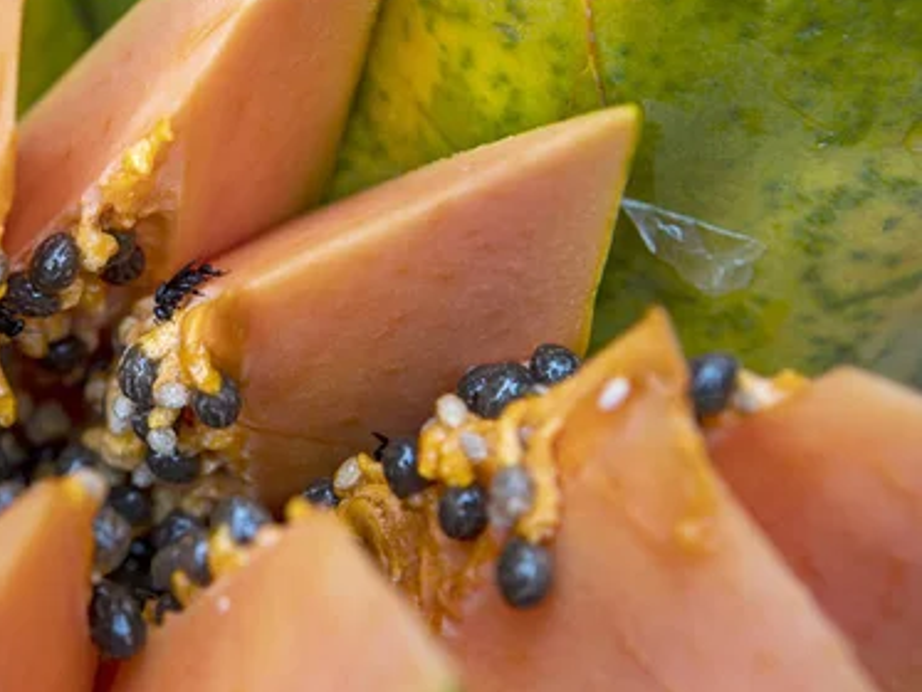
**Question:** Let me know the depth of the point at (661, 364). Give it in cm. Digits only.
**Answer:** 18.4

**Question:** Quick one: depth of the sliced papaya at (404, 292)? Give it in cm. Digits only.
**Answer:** 21.9

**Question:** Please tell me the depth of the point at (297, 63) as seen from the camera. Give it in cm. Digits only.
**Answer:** 23.1

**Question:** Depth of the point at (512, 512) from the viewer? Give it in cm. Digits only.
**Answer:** 19.2

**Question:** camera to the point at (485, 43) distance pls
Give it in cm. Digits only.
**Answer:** 23.3

